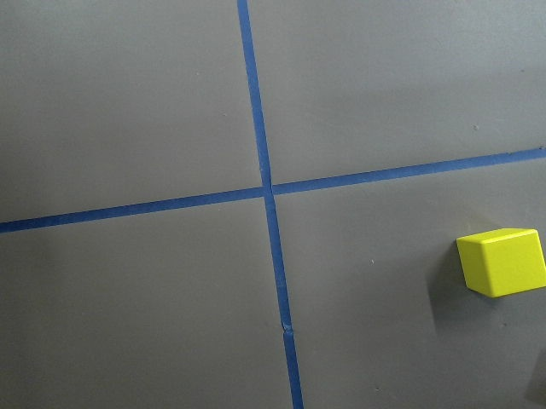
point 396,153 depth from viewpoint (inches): 15.1
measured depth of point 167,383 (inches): 15.0
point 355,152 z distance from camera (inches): 15.1
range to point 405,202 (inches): 15.0
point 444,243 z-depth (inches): 15.0
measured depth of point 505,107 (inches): 15.0
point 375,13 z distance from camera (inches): 15.1
